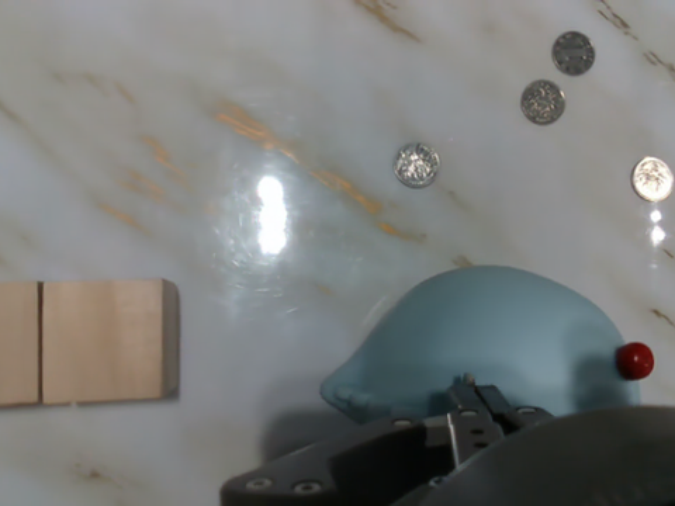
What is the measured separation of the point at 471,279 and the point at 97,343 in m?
0.16

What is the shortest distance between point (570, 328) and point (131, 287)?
178 mm

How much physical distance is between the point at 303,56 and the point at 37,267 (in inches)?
6.70

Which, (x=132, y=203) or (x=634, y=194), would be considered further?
(x=634, y=194)

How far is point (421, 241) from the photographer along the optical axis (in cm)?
33.6

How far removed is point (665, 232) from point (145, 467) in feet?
0.99

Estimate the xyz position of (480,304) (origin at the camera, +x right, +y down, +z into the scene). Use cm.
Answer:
(5.6, 2.0, 24.7)

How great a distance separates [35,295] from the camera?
0.878ft

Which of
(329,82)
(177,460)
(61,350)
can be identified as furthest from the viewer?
(329,82)

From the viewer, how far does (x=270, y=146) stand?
1.093 feet

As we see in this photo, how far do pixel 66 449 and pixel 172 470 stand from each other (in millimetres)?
50

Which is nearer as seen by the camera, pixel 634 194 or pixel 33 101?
pixel 33 101

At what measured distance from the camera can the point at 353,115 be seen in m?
0.34

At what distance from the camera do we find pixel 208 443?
0.32 metres

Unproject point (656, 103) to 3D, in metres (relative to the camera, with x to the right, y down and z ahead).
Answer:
(0.181, -0.085, 0.356)

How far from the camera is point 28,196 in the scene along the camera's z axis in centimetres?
31.9

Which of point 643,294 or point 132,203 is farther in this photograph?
point 643,294

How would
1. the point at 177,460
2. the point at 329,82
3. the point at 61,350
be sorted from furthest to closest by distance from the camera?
1. the point at 329,82
2. the point at 177,460
3. the point at 61,350

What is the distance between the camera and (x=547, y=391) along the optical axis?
0.22m

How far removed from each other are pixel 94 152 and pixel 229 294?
0.319 ft

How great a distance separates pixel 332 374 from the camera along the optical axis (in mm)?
322

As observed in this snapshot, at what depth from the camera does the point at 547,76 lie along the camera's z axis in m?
0.35

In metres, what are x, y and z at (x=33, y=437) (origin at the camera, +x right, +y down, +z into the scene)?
(-0.144, 0.088, 0.309)
